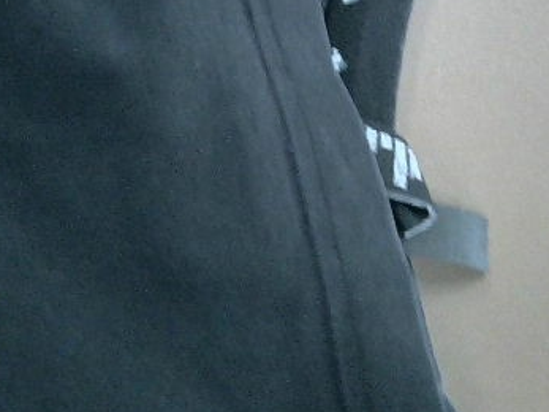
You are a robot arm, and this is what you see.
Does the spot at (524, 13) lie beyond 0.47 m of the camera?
no
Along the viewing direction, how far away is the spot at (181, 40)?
roughly 0.162 m
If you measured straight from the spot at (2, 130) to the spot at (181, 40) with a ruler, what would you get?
roughly 0.044 m
